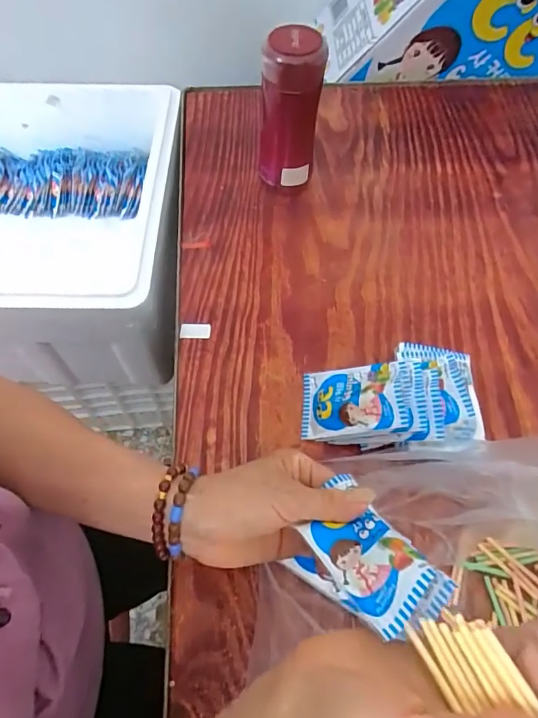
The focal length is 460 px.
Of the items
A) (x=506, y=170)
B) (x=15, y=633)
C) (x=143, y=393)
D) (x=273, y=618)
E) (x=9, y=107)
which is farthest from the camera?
(x=143, y=393)

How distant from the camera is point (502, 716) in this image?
0.211 m

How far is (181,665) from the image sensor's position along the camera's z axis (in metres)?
0.367

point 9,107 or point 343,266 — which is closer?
point 343,266

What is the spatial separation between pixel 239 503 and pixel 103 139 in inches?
26.49

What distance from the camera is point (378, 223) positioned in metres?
0.567

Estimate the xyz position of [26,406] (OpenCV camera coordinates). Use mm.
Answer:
(-181, 34, 338)

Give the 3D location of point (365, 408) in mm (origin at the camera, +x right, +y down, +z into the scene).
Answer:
(84, 41, 411)

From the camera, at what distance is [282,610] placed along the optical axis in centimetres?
38.2

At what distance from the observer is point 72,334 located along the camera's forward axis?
53.0 centimetres

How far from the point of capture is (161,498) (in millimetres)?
311

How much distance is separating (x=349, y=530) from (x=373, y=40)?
2.287 ft

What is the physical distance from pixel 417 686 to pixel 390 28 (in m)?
0.763

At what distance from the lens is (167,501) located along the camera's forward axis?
0.313m

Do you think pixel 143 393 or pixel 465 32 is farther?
pixel 143 393

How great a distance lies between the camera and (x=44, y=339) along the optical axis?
543mm

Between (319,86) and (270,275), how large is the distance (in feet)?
0.680

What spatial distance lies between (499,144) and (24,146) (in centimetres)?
76.1

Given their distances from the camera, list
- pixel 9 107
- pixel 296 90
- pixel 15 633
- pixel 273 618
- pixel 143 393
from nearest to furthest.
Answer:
pixel 15 633 → pixel 273 618 → pixel 296 90 → pixel 9 107 → pixel 143 393

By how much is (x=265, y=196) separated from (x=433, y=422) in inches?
13.56

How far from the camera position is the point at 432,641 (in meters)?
0.247

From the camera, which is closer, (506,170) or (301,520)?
(301,520)

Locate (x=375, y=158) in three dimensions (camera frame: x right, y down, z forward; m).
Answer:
(0.147, -0.280, 0.612)
